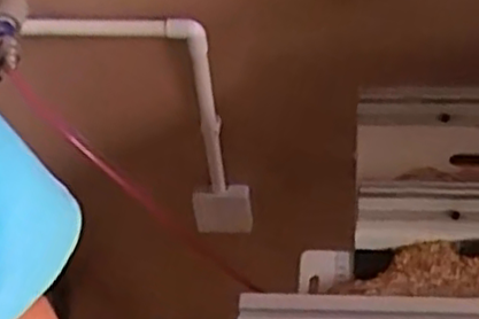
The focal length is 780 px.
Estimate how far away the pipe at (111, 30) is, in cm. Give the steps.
Endpoints: (23, 23), (225, 190)
True size ≈ 35.8 cm
Size in pixels = √((225 − 23)² + (190 − 23)²) = 262 px
Depth = focal length × true size / size in pixels = 780 × 35.8 / 262 = 106.6 cm
